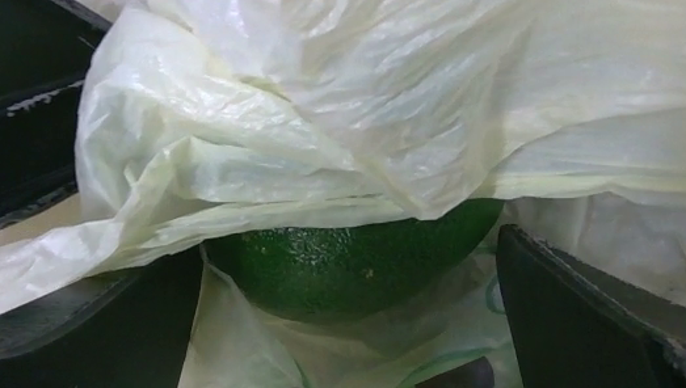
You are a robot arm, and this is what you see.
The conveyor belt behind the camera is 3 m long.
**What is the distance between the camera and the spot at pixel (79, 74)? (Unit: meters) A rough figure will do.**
0.14

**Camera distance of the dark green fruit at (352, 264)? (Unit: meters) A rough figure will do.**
0.13

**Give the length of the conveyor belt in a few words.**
3 m long

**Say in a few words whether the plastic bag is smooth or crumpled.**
It is crumpled

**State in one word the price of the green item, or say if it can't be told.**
Unknown

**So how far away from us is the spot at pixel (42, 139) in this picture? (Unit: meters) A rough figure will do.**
0.14

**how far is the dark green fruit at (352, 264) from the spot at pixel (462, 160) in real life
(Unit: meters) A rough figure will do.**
0.03

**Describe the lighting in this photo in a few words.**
Dim, with soft highlights

